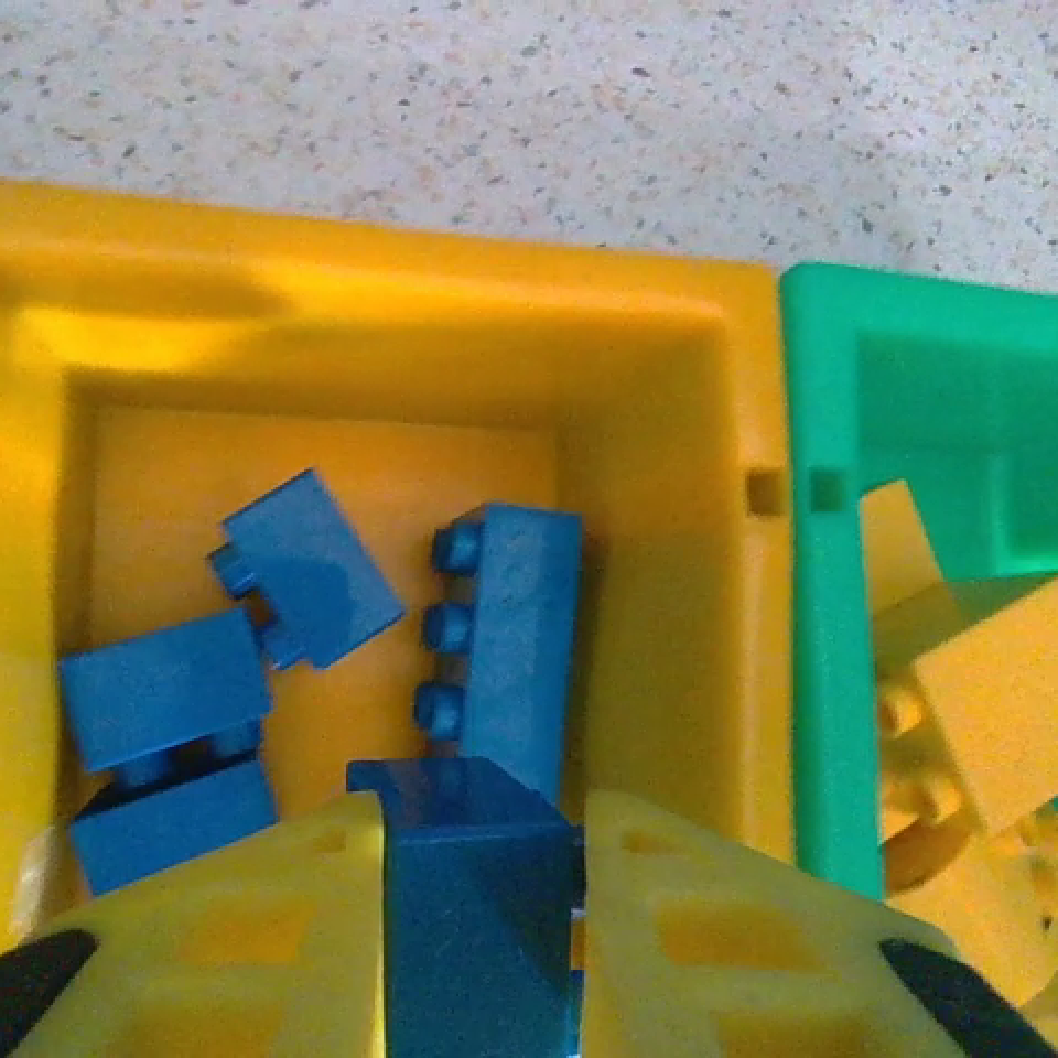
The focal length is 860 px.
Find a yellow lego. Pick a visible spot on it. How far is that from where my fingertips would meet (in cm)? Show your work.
Where the fingertips would meet: at (483, 843), depth ~ 9.3 cm
Yellow lego: at (1008, 699), depth ~ 14.2 cm
Forward = object depth - fingertip depth = 14.2 - 9.3 = 4.9 cm
Right of the fingertips ~ 8.8 cm
Down from the fingertips ~ -0.6 cm
Straight-line distance = sqrt(forward**2 + right**2 + down**2) = sqrt(4.9**2 + 8.8**2 + (-0.6)**2) = 10.1 cm
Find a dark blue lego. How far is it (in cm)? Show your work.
Location: (292, 549)
Edge pixels: (253, 501), (347, 650)
Span in the image = sqrt((347 - 253)**2 + (650 - 501)**2) = 176 px
True span ~ 3.1 cm
Distance from the camera = focal length * true span / span in the image = 860 * 3.1 / 176 = 15.1 cm
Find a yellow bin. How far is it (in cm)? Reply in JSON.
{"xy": [98, 373], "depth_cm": 15.1}
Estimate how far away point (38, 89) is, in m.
0.182
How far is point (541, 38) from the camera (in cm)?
20.9
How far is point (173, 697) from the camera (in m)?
0.143
